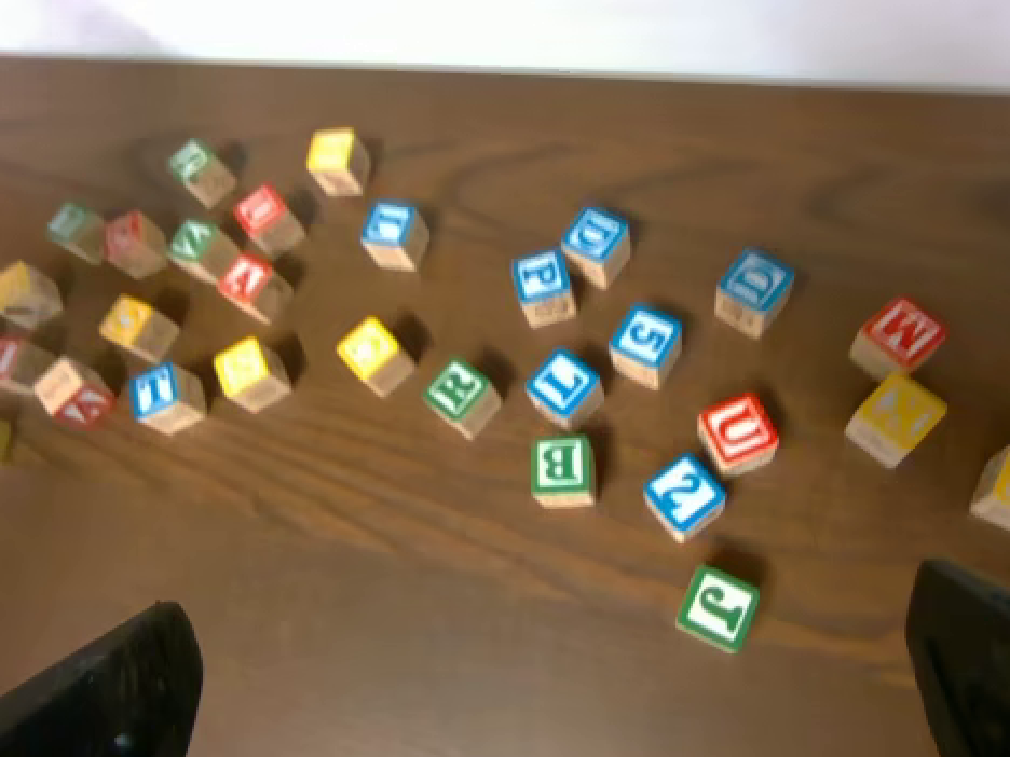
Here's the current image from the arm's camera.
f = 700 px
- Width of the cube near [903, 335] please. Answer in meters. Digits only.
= 0.041
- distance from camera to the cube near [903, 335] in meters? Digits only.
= 0.349
